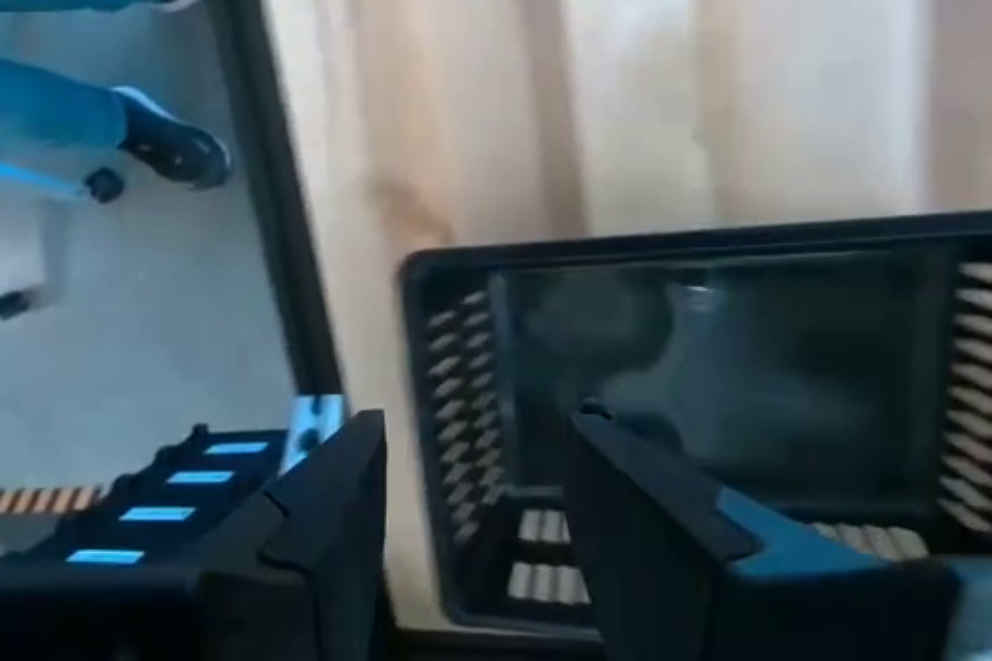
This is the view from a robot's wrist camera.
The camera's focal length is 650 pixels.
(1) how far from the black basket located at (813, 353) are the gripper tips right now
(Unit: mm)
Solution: The gap is 143mm.
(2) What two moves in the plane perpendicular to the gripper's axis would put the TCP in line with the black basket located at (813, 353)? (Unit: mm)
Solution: Go 112mm right and 22mm down.
